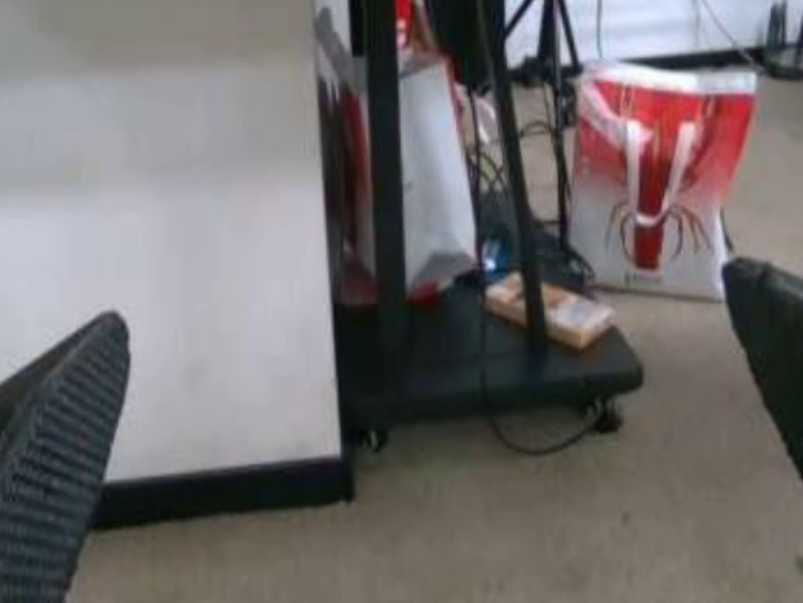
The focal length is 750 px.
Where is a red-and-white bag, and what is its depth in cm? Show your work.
Pixel: (660, 144)
Opposite edges: (576, 175), (728, 184)
Span in pixels = √((728 - 576)² + (184 - 175)²) = 152 px
Actual span ≈ 25.2 cm
Depth = focal length × actual span / span in pixels = 750 × 25.2 / 152 = 124.3 cm
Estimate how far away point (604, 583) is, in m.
0.81
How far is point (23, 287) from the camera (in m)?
0.86
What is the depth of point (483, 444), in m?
1.04
